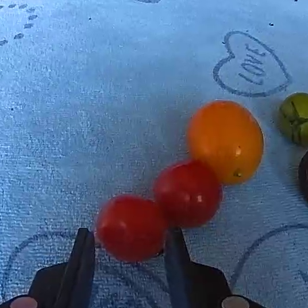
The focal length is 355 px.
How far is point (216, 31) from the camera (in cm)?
26.3
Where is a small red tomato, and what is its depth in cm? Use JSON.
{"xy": [130, 227], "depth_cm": 12.5}
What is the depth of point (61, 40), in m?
0.239
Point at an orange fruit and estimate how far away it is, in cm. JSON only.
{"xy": [225, 139], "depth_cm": 15.1}
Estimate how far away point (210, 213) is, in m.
0.142
